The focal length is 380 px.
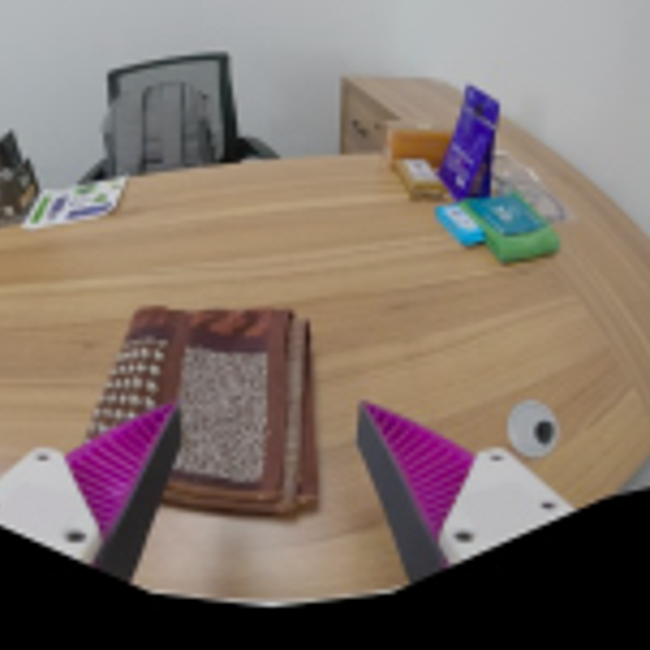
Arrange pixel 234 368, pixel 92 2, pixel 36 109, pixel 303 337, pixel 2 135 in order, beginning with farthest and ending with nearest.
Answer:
1. pixel 36 109
2. pixel 92 2
3. pixel 2 135
4. pixel 303 337
5. pixel 234 368

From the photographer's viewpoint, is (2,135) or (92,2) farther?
(92,2)

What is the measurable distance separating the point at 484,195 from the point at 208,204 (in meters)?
0.465

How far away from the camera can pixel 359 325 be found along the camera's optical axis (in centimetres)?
41.5

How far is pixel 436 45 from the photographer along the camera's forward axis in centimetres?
122.6

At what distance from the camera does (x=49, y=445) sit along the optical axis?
0.908 ft

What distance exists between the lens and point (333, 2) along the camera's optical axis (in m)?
1.186

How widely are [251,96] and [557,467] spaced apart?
5.625 ft

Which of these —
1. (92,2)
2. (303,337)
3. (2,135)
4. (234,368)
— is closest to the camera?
(234,368)

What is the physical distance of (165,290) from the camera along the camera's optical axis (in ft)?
1.401

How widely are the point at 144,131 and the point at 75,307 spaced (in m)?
0.727

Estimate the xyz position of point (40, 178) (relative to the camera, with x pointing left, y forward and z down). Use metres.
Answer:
(1.398, 1.367, -0.683)

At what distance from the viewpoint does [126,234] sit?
0.493m

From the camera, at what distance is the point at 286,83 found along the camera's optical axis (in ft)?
4.700

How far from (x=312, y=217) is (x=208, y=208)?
0.538 ft

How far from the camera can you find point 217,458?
271 mm

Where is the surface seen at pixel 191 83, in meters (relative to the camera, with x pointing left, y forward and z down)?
(0.397, 0.936, -0.737)

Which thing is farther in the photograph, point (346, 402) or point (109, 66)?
point (109, 66)

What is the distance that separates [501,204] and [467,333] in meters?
0.282

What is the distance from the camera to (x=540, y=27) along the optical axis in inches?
28.16

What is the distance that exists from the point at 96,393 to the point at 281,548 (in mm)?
232

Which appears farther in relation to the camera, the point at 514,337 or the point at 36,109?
the point at 36,109

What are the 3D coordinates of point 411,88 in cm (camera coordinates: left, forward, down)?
(-34.7, 115.9, -84.1)
